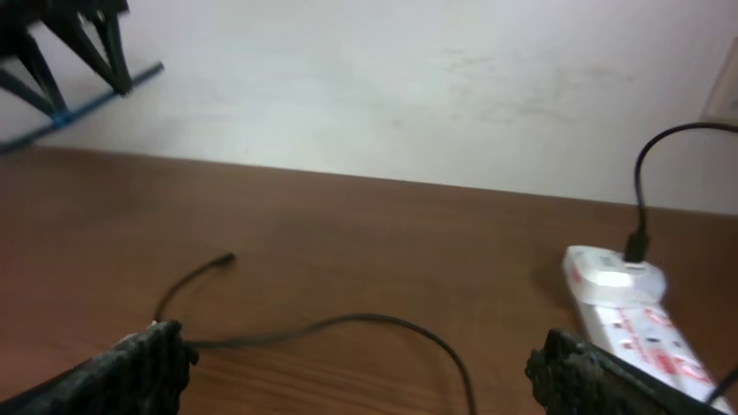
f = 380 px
sensor-to-spot at pixel column 728, row 205 distance ... 0.556 m
the spot at pixel column 691, row 92 camera depth ... 0.501 m
the spot at pixel column 488, row 85 / the spot at pixel column 649, row 185 distance ... 0.292 m
distance camera to the spot at pixel column 257, row 208 ... 0.543 m
depth to the spot at pixel column 620, row 51 ... 0.496 m
camera-to-spot at pixel column 649, row 185 distance ... 0.565 m
the spot at pixel column 665, row 172 depth from viewpoint ... 0.553 m
real distance the spot at pixel column 257, row 208 to the spot at pixel column 691, row 92 ... 0.618 m
